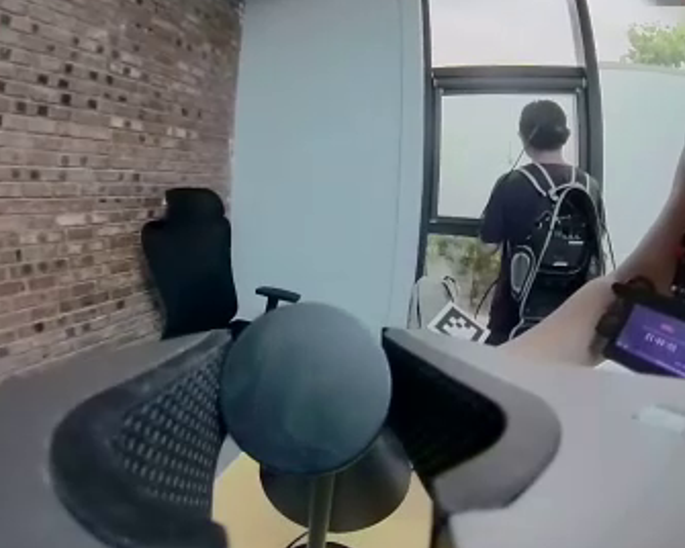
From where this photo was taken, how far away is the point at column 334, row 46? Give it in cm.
Approximately 139.8 cm.

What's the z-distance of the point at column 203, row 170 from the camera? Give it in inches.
The camera is 61.2 in from the point at column 203, row 170.

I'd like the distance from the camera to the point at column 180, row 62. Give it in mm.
That's 1177 mm.

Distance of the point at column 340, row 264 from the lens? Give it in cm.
It's about 174.6 cm away.

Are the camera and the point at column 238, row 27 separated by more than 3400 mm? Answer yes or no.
No.

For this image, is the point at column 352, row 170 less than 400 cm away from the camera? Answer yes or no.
Yes.

